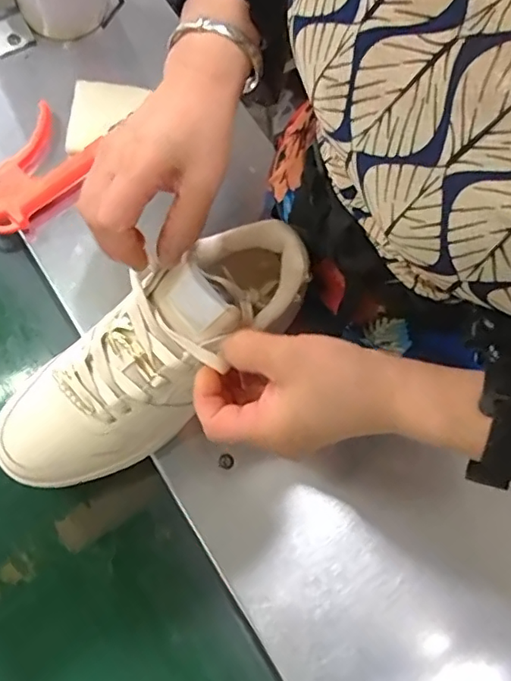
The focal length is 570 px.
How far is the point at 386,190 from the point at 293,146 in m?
0.221

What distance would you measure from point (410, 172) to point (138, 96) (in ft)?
1.256

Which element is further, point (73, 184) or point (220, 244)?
point (73, 184)

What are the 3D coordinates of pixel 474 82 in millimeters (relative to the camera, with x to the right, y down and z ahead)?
(73, -87, 195)

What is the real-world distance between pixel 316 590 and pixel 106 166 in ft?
1.093

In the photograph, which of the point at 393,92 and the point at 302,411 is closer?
the point at 393,92

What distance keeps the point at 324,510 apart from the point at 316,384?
6.99 inches

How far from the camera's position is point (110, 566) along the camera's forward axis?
1.447ft

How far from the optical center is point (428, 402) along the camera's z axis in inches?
11.89

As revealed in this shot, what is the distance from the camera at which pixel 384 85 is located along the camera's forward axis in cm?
21.9

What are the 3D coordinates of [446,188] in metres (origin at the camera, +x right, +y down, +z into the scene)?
(0.069, -0.056, 0.213)

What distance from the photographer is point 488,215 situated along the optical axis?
204 mm

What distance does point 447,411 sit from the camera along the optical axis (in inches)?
11.82

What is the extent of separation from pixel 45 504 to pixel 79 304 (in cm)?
16.0

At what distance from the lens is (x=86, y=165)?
0.476 meters

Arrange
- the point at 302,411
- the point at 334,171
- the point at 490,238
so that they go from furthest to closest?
the point at 334,171, the point at 302,411, the point at 490,238

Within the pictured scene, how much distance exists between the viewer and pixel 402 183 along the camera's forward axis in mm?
225

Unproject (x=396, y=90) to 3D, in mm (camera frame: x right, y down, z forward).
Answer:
(53, -94, 216)

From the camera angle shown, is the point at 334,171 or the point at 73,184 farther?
the point at 73,184

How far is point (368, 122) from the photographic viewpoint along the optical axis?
0.748 feet

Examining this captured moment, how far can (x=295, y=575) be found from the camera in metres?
0.434

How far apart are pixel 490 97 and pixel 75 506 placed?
39.6cm

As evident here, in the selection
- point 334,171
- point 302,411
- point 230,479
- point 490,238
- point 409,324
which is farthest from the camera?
point 230,479
